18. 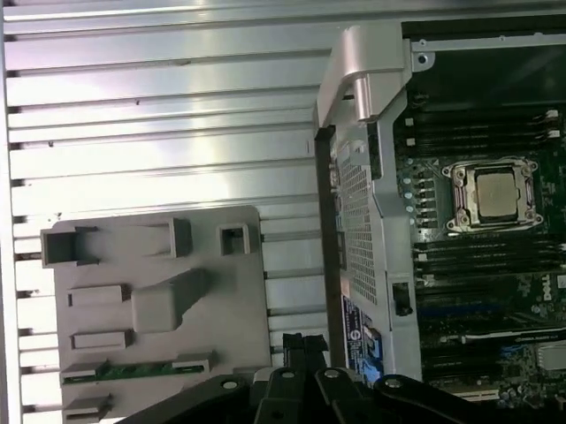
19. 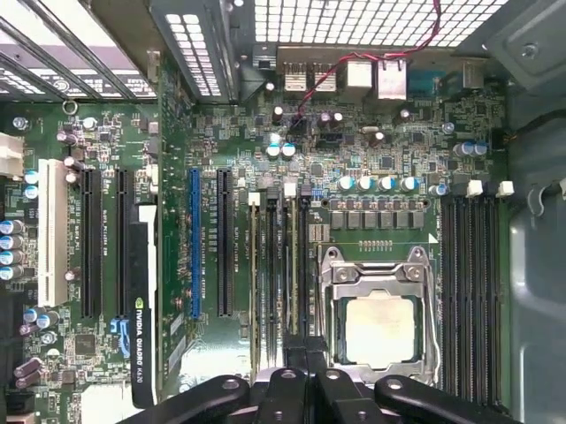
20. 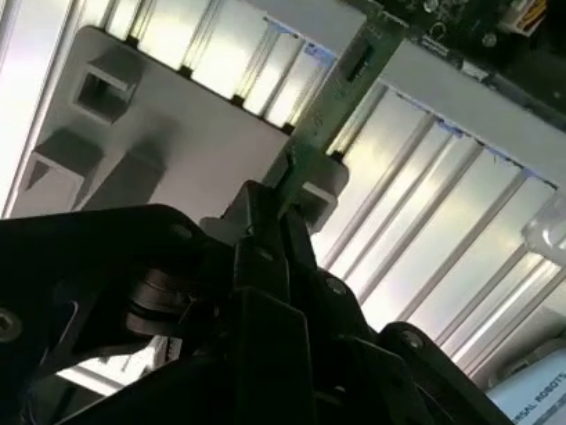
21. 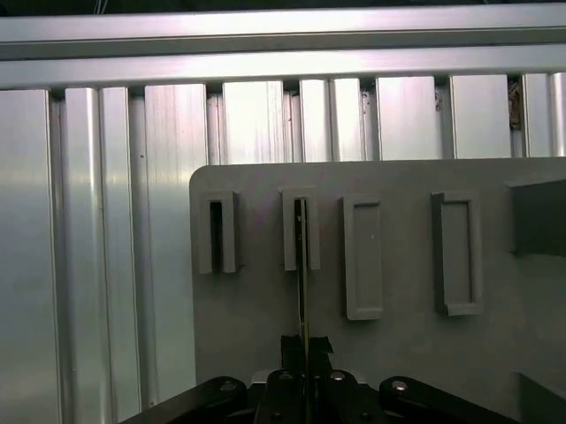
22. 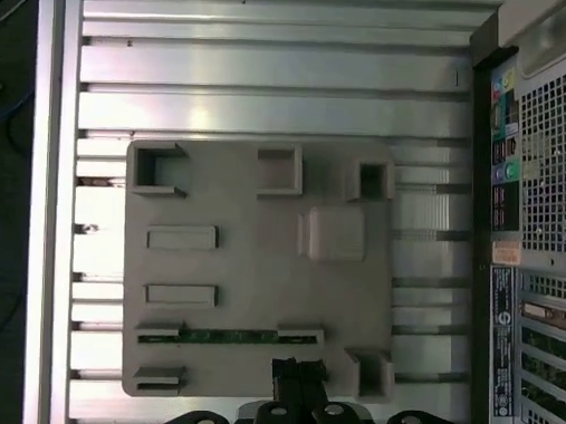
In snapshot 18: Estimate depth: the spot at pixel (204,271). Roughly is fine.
roughly 360 mm

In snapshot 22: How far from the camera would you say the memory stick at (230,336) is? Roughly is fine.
roughly 347 mm

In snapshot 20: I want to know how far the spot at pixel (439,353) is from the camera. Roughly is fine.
roughly 120 mm

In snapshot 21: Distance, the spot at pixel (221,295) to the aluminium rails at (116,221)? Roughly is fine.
roughly 65 mm

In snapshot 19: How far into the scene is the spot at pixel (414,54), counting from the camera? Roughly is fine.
roughly 196 mm

